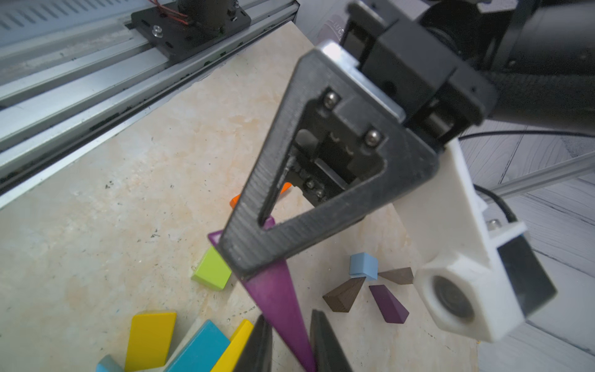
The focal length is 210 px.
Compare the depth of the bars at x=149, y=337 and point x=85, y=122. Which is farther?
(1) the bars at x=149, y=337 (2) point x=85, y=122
2
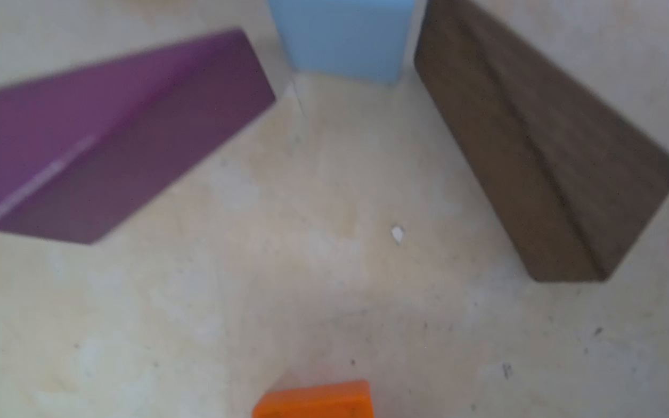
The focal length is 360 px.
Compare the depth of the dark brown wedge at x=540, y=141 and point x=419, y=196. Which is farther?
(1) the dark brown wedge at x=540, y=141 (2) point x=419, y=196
2
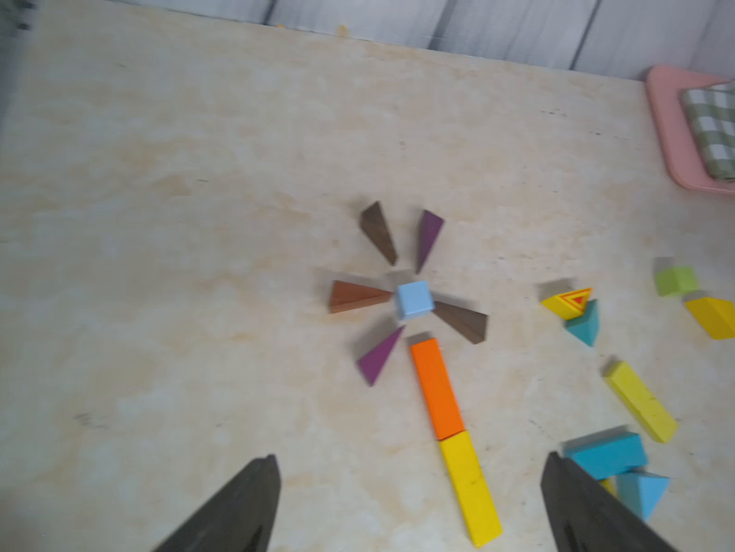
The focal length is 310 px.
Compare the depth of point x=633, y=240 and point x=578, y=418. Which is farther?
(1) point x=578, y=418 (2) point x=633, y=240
2
